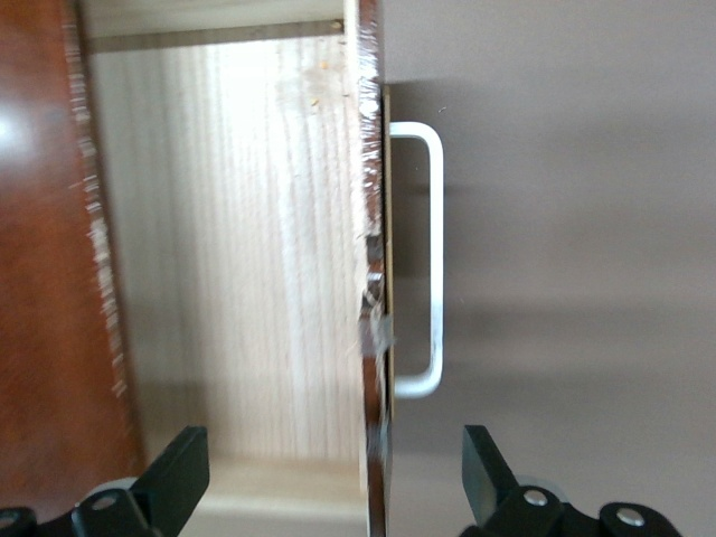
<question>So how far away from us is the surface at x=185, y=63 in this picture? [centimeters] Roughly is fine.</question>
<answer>~28 centimeters</answer>
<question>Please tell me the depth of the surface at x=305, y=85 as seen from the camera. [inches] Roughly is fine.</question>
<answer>~11 inches</answer>
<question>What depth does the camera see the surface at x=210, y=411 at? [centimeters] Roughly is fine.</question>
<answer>~33 centimeters</answer>
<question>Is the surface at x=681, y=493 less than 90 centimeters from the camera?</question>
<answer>yes</answer>
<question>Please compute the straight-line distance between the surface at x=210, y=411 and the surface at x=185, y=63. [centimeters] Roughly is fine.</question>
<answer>~24 centimeters</answer>
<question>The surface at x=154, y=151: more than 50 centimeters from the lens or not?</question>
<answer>no</answer>
